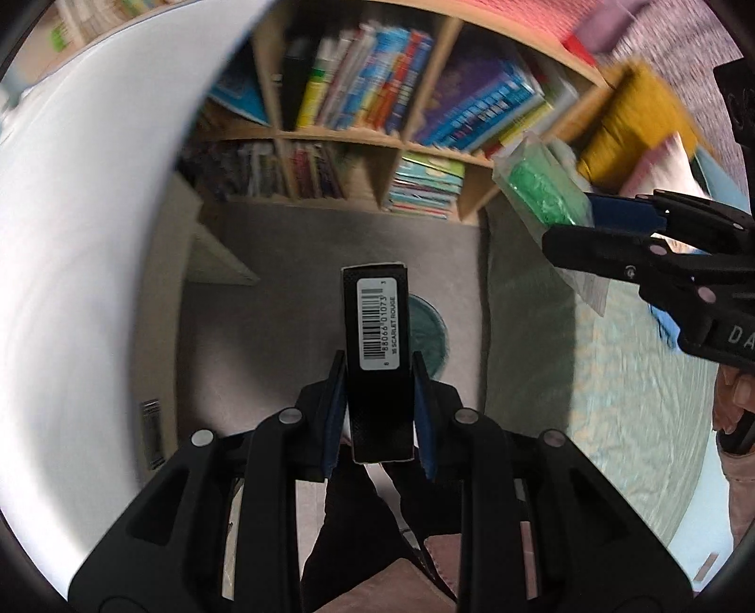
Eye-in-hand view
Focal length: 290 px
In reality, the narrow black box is 2.3 centimeters wide.
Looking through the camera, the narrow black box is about 10.4 centimeters away.
